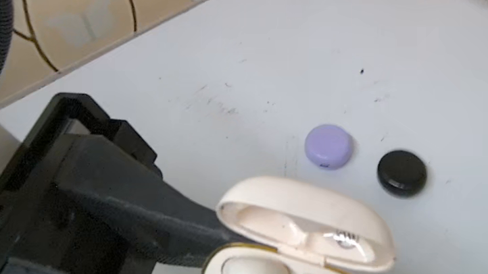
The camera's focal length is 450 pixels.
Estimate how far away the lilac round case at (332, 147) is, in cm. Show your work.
Real size ≈ 5.1 cm
Opposite edges: (307, 135), (351, 157)
Apparent size = √((351 - 307)² + (157 - 135)²) = 49 px
Distance = focal length · real size / apparent size = 450 · 5.1 / 49 = 46.8 cm
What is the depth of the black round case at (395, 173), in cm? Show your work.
Real size ≈ 4.9 cm
Opposite edges: (377, 173), (427, 173)
Apparent size = 427 - 377 = 50 px
Distance = focal length · real size / apparent size = 450 · 4.9 / 50 = 44.1 cm
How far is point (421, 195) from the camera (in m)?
0.45
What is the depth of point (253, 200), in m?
0.13
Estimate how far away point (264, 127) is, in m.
0.51
